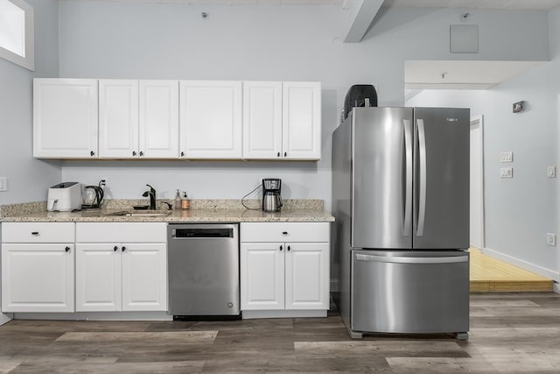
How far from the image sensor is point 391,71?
3561 millimetres

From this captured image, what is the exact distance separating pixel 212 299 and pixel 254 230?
0.65m

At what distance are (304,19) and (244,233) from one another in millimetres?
2274

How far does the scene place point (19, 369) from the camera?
2127 millimetres

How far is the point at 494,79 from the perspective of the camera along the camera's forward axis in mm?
4285

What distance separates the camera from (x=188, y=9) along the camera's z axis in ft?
11.4

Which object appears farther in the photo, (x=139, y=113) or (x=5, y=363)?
(x=139, y=113)

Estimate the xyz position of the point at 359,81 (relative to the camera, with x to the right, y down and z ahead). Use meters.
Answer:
(0.82, -1.09, 3.55)

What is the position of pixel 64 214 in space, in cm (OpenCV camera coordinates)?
(-187, 24, 299)

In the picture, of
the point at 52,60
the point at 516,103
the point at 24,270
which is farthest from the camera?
the point at 516,103

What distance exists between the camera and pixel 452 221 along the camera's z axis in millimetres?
2469

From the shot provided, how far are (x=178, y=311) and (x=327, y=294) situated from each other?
1229 millimetres

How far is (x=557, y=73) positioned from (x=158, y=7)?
4.12m

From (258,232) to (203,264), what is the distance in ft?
1.67

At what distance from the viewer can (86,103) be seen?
307 centimetres

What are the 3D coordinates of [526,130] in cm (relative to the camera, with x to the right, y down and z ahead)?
(288, -66, 402)

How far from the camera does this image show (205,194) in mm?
3512

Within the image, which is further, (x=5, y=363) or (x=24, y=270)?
(x=24, y=270)

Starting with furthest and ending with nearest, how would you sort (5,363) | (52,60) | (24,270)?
(52,60) → (24,270) → (5,363)

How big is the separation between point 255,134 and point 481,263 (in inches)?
133

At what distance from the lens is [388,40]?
3.55m

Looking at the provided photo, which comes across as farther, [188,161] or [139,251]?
[188,161]

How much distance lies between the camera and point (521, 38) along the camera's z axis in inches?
141
